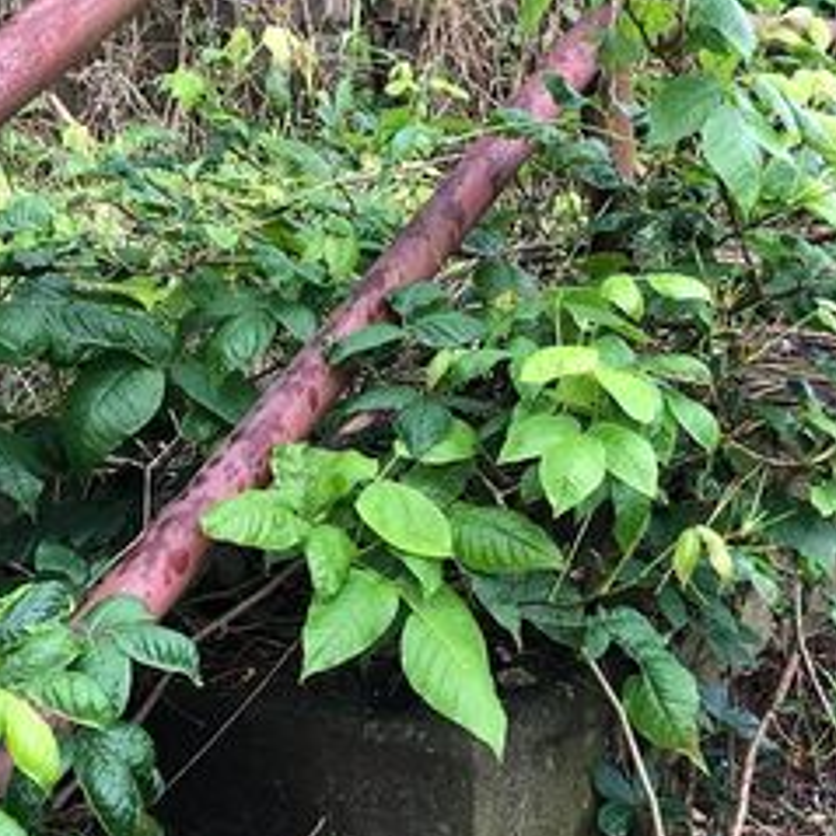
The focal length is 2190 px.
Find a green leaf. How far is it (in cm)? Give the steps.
Pixel: (452, 669)
Edges: (424, 599), (498, 757)
Apparent size = sqrt((498 - 424)^2 + (757 - 599)^2) = 174 px
Actual size ≈ 11.4 cm
Depth = focal length * actual size / apparent size = 2190 * 11.4 / 174 = 143.5 cm
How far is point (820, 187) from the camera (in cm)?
167.7
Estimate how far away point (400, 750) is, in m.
1.561
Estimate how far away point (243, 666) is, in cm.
164.0
